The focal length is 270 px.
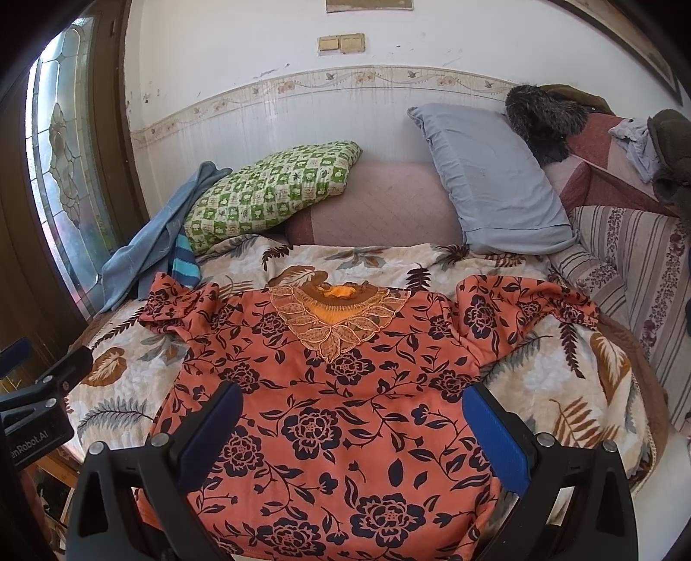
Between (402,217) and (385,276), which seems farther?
(402,217)

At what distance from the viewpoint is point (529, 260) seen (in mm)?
619

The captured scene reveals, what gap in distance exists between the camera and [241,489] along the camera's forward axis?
0.800 feet

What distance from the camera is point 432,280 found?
0.590 meters

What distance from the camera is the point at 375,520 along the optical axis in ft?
0.718

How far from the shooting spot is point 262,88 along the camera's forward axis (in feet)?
2.438

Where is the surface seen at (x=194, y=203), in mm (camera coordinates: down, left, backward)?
(-309, 485, -677)

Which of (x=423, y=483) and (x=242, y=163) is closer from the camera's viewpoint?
(x=423, y=483)

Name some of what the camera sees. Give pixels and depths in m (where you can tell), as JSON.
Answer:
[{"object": "green checked pillow", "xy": [272, 190], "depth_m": 0.659}, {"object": "grey-blue pillow", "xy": [492, 181], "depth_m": 0.586}, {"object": "striped sofa cover", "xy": [626, 259]}, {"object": "leaf-patterned blanket", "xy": [562, 376], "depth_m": 0.338}]

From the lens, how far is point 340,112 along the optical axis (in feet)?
2.631

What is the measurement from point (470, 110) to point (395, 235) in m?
0.546

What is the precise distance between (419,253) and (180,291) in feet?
1.923

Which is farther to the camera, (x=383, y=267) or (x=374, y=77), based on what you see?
(x=374, y=77)

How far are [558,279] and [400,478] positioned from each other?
2.032 feet

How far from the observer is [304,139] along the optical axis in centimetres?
87.7

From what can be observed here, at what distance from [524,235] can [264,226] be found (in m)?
0.709

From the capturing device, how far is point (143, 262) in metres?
0.567

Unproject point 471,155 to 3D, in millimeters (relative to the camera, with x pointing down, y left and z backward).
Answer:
(-416, -339, -606)
